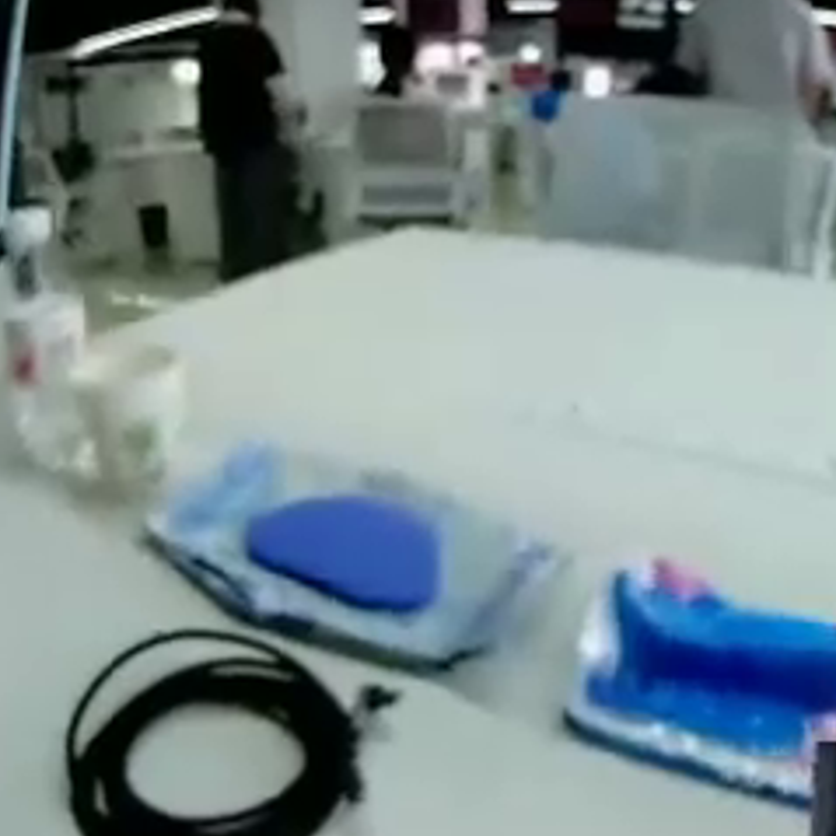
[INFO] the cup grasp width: 58 millimetres
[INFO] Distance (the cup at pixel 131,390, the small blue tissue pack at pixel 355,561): 165 millimetres
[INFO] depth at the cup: 412 millimetres
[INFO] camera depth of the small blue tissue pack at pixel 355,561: 361 millimetres
